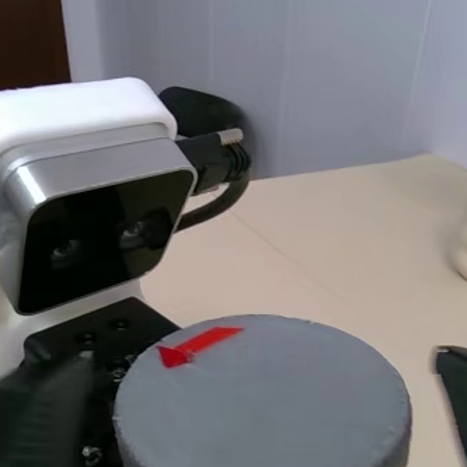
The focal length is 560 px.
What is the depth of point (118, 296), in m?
0.158
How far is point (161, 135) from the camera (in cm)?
12.2
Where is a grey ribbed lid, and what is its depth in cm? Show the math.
Pixel: (268, 441)
Edges: (117, 429), (410, 429)
Size in pixels = 410 - 117 = 293 px
Real size ≈ 4.3 cm
Depth = focal length × real size / size in pixels = 560 × 4.3 / 293 = 8.2 cm
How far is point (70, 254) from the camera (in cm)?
12.2
